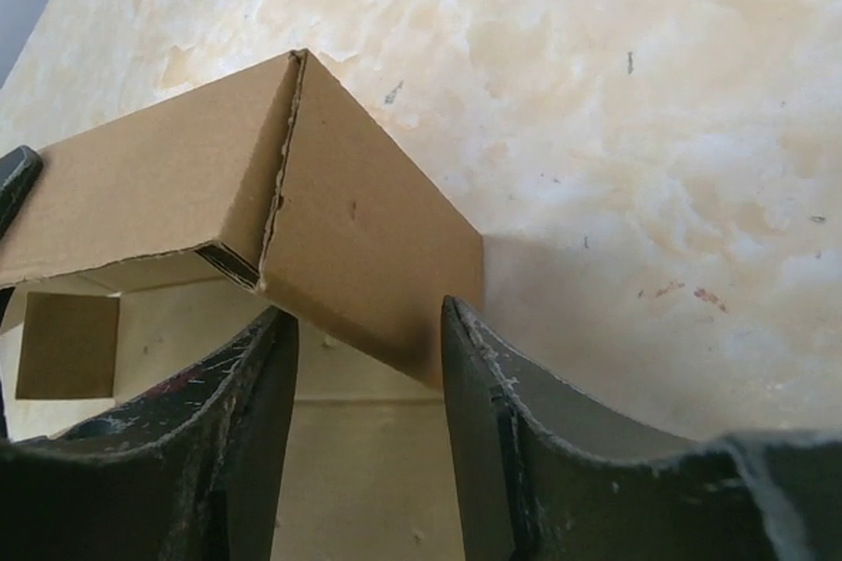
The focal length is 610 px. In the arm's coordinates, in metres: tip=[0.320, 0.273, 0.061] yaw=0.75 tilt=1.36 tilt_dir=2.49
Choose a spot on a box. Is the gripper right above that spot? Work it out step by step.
Box: at (155, 183)
Going straight down, the gripper lands at: (369, 311)
Error right in the picture ≈ -0.015 m
Error up in the picture ≈ 0.018 m
Picture right, in the arm's axes = (cos(yaw), sin(yaw)) = (cos(0.75), sin(0.75)) = (0.732, 0.682)
Picture up, in the arm's axes = (-sin(yaw), cos(yaw)) = (-0.682, 0.732)
Move = error right × picture right + error up × picture up = -0.015 × (0.732, 0.682) + 0.018 × (-0.682, 0.732) = (-0.023, 0.003) m
Goal = tip + move = (0.320, 0.273) + (-0.023, 0.003) = (0.297, 0.276) m
Distance to move = √((-0.023)² + 0.003²) = 0.023 m
Lined up (within 0.02 m)? 0.023 ≥ 0.02, so no
